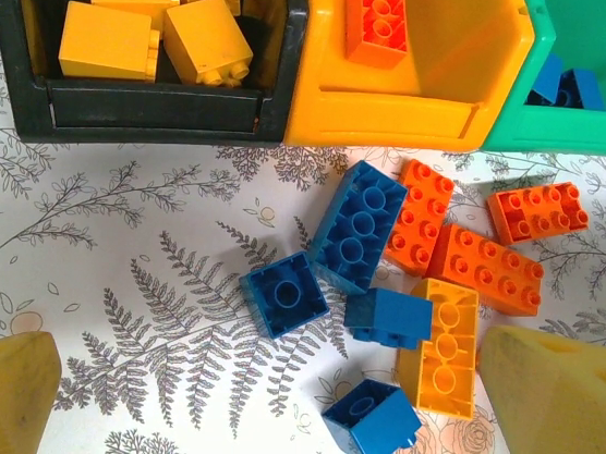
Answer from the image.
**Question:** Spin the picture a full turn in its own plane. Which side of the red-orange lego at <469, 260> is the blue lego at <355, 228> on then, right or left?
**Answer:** Left

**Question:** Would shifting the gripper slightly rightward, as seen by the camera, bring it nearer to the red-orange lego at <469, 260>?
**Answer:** Yes

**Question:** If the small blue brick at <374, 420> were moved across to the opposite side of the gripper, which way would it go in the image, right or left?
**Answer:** Left

